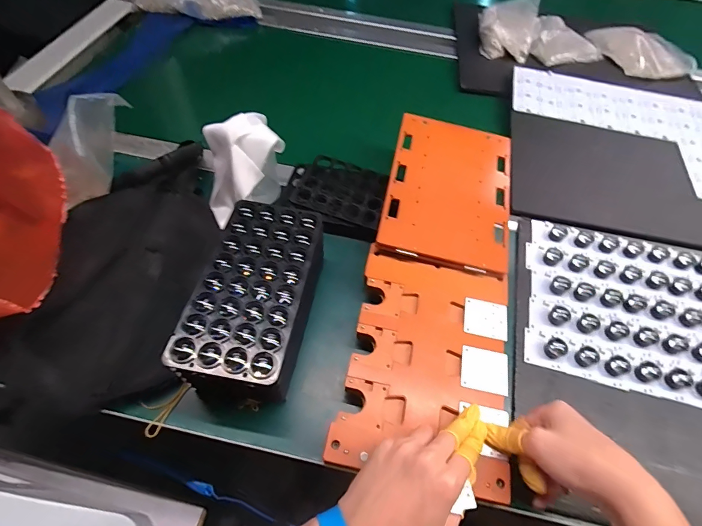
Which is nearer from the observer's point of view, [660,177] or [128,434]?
[128,434]

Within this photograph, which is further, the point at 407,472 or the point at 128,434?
the point at 128,434

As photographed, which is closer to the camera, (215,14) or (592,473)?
(592,473)

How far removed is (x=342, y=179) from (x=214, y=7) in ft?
1.826

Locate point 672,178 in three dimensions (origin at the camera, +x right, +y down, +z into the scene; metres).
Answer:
(0.512, -0.134, 0.591)

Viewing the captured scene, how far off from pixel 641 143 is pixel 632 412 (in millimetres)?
464

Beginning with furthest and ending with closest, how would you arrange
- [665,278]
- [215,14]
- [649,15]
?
[649,15] > [215,14] > [665,278]

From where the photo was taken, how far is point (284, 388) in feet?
1.300

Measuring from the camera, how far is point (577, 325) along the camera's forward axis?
0.447 metres

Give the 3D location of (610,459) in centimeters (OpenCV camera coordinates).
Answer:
(20.0, 15.1, 28.3)

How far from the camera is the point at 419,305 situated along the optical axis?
42.9cm

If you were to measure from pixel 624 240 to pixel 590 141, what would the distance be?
22.3 cm

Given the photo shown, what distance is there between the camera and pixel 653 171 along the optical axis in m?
0.603

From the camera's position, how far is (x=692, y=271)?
0.498m

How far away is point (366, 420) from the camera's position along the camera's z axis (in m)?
0.359

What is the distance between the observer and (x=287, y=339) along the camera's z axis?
1.126ft

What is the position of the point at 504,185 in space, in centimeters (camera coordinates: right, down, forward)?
(20.9, -10.5, 50.9)

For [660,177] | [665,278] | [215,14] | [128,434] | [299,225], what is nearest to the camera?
[299,225]

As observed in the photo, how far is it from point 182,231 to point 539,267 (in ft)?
1.518

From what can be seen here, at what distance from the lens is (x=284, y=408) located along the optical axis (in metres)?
0.392

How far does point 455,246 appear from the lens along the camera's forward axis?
0.454 metres

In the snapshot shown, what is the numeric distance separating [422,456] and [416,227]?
0.261 m

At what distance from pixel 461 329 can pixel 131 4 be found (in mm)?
979
